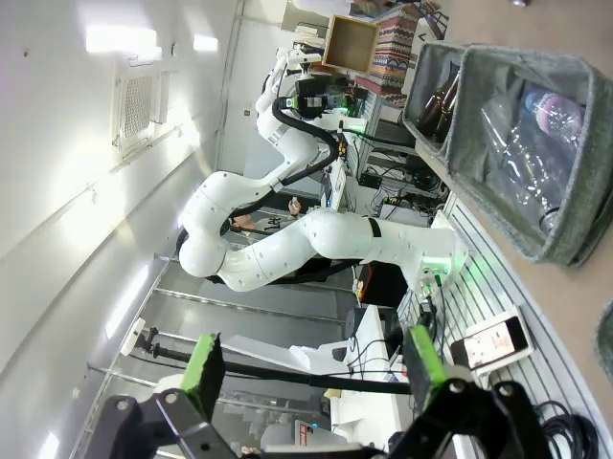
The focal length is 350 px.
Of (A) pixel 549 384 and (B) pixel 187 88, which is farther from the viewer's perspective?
(B) pixel 187 88

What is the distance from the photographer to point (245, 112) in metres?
5.586

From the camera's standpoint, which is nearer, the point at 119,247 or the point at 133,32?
the point at 133,32

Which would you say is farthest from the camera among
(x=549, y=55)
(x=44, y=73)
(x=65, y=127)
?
(x=65, y=127)

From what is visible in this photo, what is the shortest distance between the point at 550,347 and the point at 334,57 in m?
2.269

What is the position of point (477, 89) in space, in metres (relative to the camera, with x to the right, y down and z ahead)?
(0.271, -0.232, 0.463)

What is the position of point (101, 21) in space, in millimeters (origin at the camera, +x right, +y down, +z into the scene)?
(-1397, -1461, 1713)

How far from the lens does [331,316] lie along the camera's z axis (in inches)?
152.01

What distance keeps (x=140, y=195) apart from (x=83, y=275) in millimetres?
1041

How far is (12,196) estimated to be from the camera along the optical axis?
1.423 metres

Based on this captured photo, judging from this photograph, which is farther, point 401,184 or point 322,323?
point 322,323

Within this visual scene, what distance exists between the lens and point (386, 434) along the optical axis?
75.7 centimetres

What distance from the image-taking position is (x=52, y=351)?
200.4 centimetres

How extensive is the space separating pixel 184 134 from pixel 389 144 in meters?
2.875

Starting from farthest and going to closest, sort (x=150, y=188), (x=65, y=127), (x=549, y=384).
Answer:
1. (x=150, y=188)
2. (x=65, y=127)
3. (x=549, y=384)

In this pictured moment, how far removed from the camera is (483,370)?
0.537 metres

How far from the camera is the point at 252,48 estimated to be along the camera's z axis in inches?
199.80

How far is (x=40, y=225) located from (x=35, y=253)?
0.638 feet

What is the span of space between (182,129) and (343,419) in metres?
3.783

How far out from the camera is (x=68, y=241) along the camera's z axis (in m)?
2.094

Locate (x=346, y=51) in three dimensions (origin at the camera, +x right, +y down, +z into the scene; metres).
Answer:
(0.281, -1.297, 2.165)

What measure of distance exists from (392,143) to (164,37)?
2385 mm

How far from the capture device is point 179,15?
2821 millimetres
